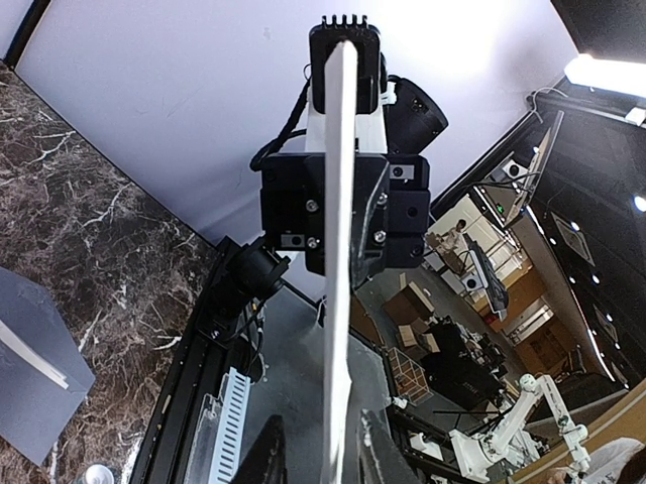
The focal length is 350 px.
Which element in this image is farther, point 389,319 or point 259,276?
point 389,319

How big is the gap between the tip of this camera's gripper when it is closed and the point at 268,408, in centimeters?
45.2

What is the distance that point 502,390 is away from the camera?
343.1 cm

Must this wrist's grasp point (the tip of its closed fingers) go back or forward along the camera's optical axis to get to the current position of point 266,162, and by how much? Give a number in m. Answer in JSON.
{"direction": "forward", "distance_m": 0.104}

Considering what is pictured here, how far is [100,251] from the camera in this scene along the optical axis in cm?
45.1

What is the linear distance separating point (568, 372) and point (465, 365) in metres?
1.13

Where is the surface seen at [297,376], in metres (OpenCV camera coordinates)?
(-0.031, 0.243, 0.601)

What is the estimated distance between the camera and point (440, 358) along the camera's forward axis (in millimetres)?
3198

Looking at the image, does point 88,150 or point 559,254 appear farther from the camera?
point 559,254

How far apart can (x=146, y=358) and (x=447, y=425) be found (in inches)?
128.52

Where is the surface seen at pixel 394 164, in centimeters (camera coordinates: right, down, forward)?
(4.9, -4.8, 20.5)

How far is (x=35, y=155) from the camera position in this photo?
17.46 inches

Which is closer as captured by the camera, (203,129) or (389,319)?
(203,129)

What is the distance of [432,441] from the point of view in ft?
2.49

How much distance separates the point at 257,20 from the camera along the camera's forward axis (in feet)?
1.86

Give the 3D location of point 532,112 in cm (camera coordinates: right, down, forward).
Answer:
(48.3, -29.0, 62.5)

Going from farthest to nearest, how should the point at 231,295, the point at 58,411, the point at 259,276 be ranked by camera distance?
the point at 231,295 > the point at 259,276 > the point at 58,411

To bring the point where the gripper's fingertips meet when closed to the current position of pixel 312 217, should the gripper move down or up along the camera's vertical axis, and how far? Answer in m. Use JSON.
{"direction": "up", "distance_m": 0.069}

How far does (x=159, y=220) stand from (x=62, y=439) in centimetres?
45.0

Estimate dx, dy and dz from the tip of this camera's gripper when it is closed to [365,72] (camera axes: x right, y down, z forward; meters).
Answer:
(0.024, -0.141, 0.067)

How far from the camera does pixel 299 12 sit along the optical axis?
561mm

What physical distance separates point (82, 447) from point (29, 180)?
15.72 inches

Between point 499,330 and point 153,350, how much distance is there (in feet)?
18.46

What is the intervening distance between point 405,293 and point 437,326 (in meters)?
0.53

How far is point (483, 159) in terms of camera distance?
0.68 metres

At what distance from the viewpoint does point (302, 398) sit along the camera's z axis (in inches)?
22.38

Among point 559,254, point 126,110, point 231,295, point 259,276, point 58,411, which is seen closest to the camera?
point 58,411
